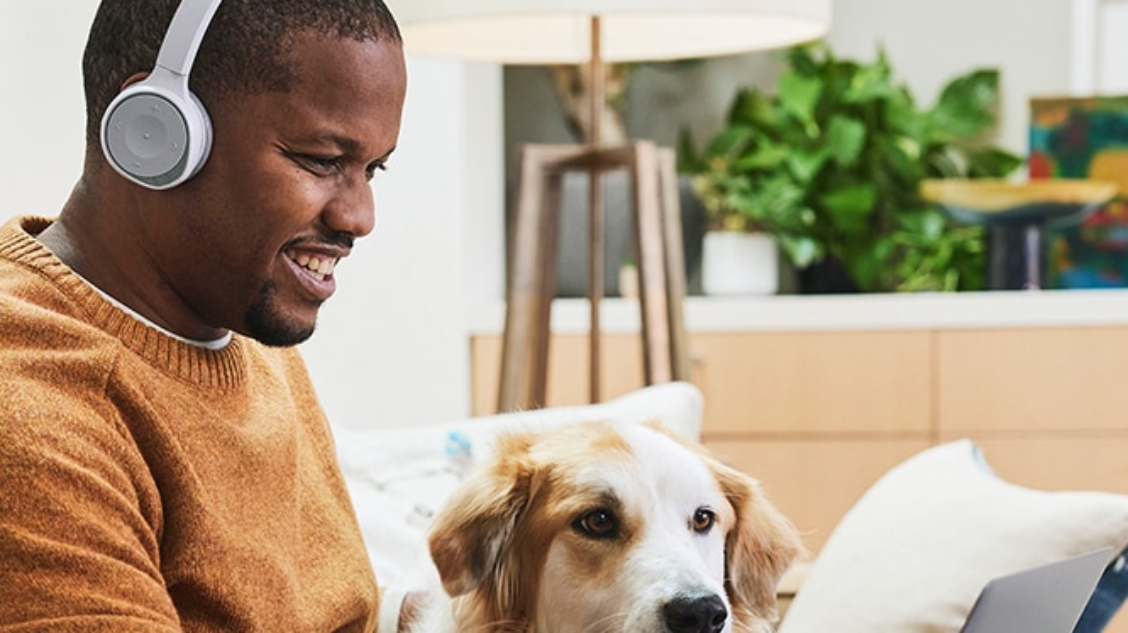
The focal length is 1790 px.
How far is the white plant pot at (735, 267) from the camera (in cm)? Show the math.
Edge pixels: (701, 264), (778, 263)
Physical size: about 19.0 cm
Size in the image = sqrt((778 - 701)^2 + (264 - 263)^2) = 77 px
Distance from the camera = focal length * physical size / size in the image = 1790 * 19.0 / 77 = 441.7 cm
